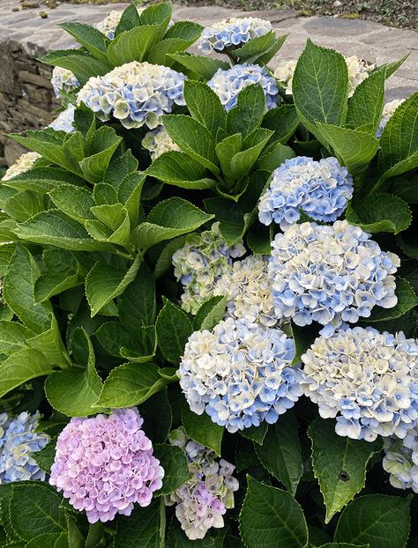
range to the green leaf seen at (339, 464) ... 4ft.
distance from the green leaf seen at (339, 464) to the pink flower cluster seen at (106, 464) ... 1ft.
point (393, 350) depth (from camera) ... 4ft.
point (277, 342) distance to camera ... 4ft.
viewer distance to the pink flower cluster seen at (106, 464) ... 4ft.
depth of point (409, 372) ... 4ft.
